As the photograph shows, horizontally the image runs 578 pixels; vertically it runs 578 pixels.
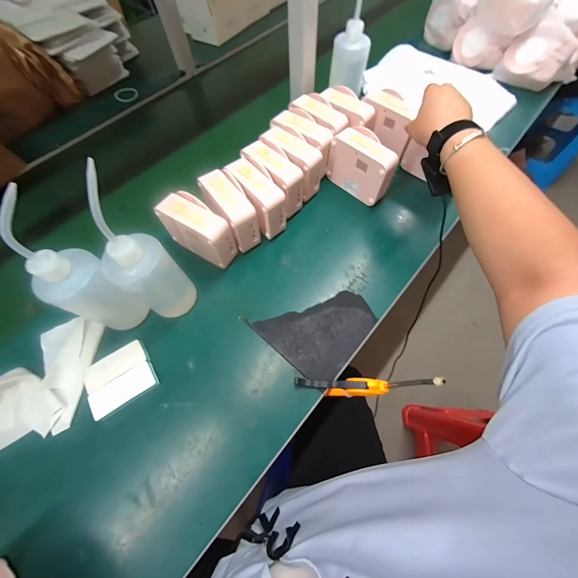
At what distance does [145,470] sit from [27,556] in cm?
15.2

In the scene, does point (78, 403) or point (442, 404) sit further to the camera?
point (442, 404)

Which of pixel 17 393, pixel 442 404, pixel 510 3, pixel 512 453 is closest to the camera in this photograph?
pixel 512 453

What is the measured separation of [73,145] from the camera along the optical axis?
59.3cm

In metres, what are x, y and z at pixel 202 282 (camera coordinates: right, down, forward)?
(-0.157, -0.012, 0.454)

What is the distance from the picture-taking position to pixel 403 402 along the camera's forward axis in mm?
1005

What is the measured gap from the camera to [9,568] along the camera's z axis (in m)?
0.30

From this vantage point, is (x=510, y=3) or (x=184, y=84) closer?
(x=510, y=3)

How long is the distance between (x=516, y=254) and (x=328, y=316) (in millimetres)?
252

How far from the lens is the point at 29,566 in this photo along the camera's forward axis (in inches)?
12.21

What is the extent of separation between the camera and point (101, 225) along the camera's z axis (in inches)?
10.38

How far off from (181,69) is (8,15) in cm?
38.3

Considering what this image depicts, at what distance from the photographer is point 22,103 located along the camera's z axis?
0.63 metres

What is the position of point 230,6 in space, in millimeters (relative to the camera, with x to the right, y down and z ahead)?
(-178, -863, 764)

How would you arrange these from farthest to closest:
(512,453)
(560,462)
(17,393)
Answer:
(17,393)
(512,453)
(560,462)

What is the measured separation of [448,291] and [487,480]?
801 mm

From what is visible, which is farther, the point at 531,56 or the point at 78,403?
the point at 531,56

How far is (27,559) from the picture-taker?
0.31 metres

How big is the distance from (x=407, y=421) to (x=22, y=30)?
1592 mm

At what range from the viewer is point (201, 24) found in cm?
75.6

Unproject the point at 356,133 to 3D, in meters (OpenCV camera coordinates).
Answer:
(0.127, -0.291, 0.467)

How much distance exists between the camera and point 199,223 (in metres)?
0.39

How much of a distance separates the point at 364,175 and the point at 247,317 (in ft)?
1.12
